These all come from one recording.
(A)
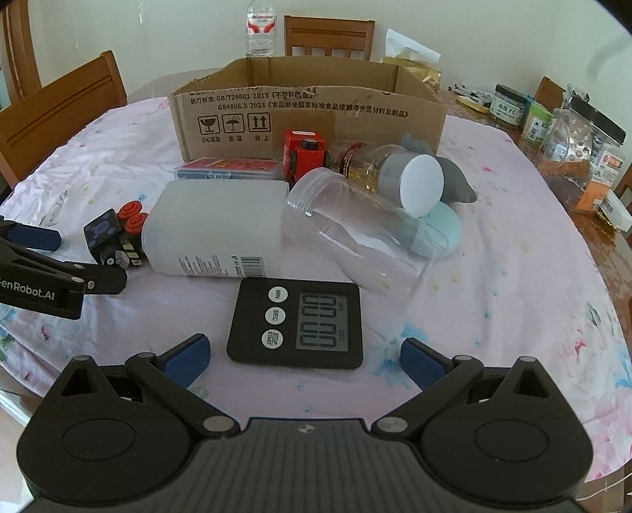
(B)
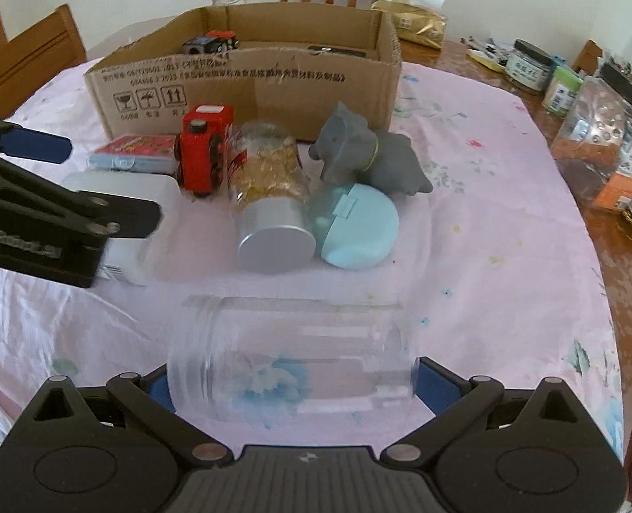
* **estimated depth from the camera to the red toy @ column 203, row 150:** 7.2 inches
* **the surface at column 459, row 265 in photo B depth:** 7.5 inches
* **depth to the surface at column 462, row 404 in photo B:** 2.8 inches
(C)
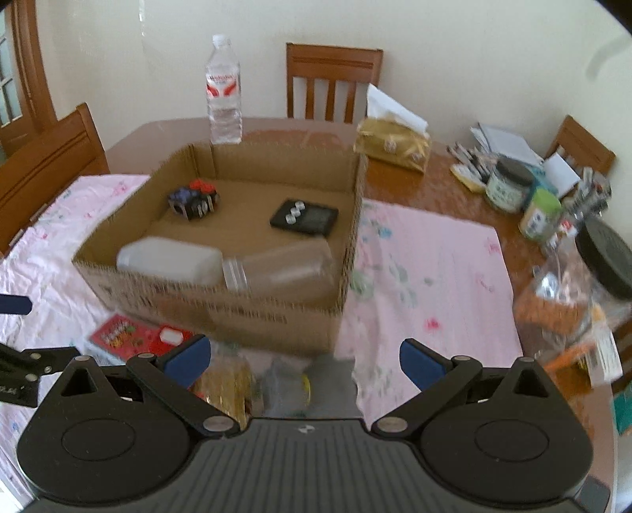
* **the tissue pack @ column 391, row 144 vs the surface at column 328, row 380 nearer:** the surface at column 328, row 380
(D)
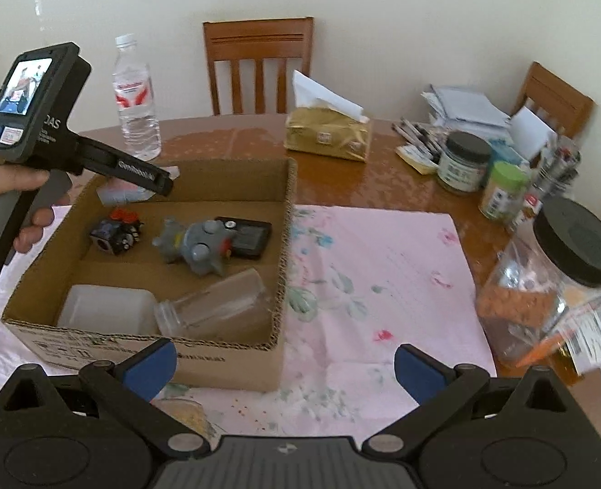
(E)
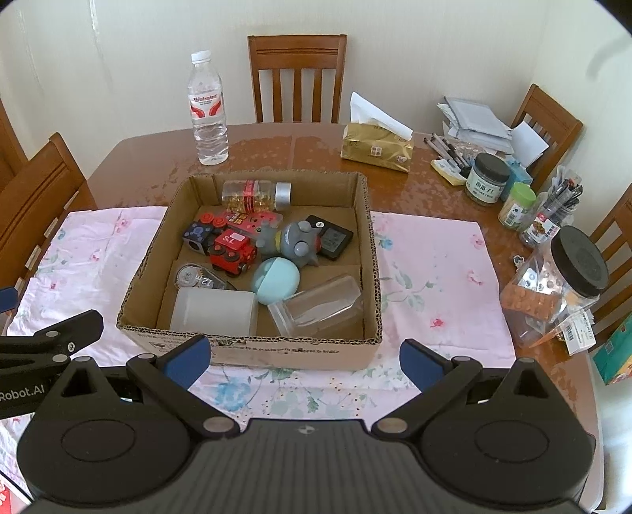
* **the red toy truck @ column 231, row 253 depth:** 13.0 inches
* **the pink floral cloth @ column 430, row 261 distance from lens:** 15.2 inches
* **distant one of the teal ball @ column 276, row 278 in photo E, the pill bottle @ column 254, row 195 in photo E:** the pill bottle
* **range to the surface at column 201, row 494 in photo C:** 1.4 inches
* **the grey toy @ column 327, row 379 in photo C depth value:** 7.7 inches
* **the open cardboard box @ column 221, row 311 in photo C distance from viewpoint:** 8.1 inches
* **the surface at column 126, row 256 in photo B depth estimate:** 5.8 inches
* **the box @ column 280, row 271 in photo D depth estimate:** 10.0 inches
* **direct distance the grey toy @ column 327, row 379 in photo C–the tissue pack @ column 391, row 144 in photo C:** 16.0 inches
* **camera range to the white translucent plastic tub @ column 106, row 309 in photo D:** 9.9 inches
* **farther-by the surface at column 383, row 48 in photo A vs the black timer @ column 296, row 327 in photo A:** 34.0 inches
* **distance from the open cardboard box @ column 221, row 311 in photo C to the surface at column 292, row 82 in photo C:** 45.0 inches
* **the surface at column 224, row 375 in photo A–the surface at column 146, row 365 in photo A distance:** 2.6 inches
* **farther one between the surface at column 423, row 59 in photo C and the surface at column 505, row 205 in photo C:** the surface at column 423, row 59 in photo C
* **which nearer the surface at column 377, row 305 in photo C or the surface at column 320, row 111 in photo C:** the surface at column 377, row 305 in photo C
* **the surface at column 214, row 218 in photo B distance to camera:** 7.9 inches
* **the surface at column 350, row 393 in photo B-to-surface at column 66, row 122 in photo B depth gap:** 6.3 inches
